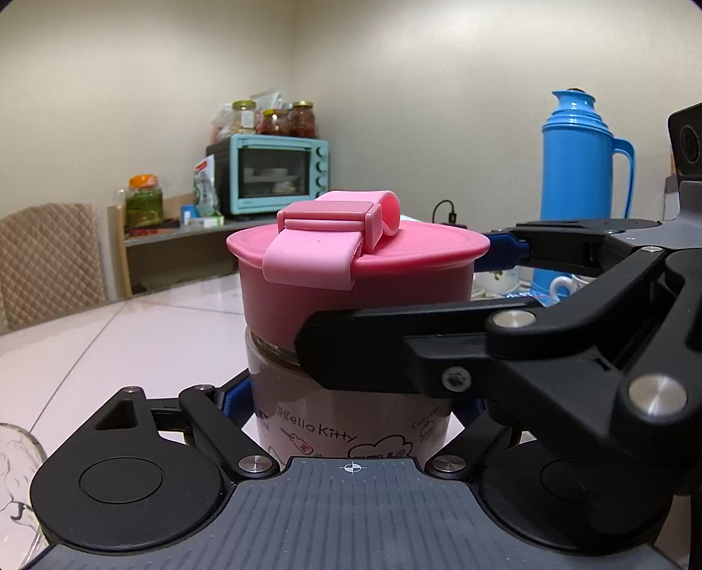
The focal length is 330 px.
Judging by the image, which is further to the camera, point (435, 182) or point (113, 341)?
point (435, 182)

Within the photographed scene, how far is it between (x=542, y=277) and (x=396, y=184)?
2.606 ft

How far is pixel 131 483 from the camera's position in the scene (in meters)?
0.05

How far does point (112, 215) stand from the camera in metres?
0.89

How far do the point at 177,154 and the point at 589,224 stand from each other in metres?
1.35

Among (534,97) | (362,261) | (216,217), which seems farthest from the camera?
(216,217)

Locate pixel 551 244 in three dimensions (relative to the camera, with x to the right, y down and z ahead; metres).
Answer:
(0.087, -0.020, 0.124)

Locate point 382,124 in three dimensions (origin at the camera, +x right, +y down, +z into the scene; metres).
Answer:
(0.113, -0.613, 1.113)

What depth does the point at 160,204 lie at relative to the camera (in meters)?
1.00

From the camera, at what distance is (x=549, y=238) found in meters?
0.12

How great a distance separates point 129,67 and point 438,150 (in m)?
1.23

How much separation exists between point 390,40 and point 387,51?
0.05m

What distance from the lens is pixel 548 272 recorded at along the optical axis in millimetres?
435

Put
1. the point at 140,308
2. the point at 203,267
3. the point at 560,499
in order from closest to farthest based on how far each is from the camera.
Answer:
the point at 560,499, the point at 140,308, the point at 203,267

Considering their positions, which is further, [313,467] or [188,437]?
[188,437]

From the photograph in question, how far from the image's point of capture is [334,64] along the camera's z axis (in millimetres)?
1173

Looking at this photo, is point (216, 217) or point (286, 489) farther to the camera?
point (216, 217)

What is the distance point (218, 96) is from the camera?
114.7 centimetres

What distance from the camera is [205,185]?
1.05m

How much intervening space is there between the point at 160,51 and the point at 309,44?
692 mm

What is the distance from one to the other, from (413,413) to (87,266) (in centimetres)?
115.8

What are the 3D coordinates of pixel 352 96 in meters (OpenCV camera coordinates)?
(0.000, -0.776, 1.161)

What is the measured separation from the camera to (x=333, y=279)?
0.07 metres
